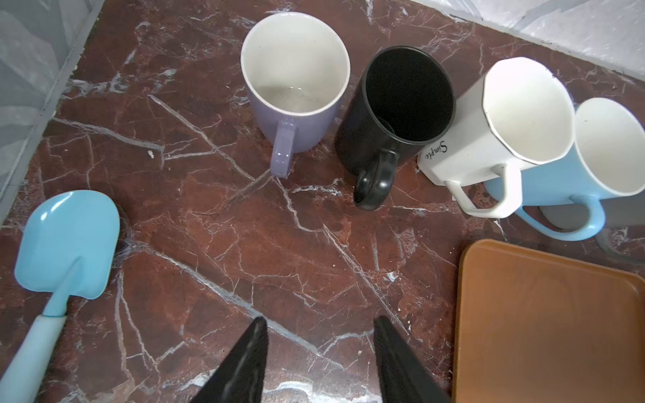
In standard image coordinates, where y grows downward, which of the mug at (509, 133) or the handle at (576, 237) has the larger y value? the handle
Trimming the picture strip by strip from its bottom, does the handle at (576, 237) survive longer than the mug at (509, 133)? no
